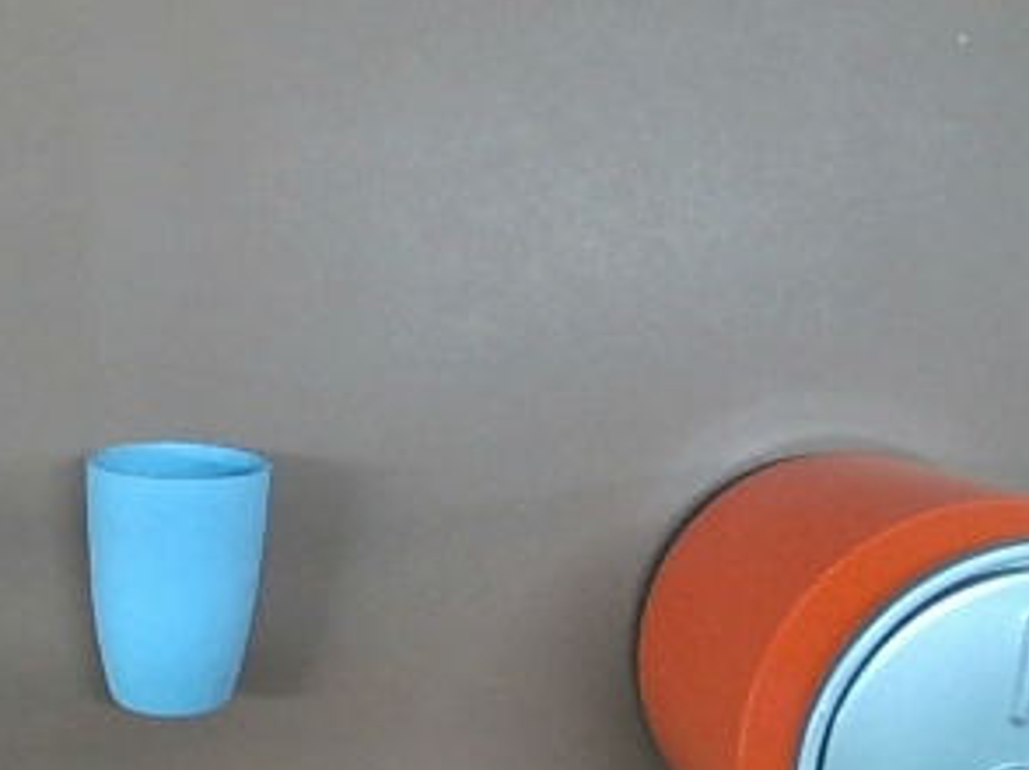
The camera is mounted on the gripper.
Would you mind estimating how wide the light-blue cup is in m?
My estimate is 0.070 metres.
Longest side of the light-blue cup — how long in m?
Approximately 0.121 metres.
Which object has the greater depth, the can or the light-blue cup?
The light-blue cup is further away.
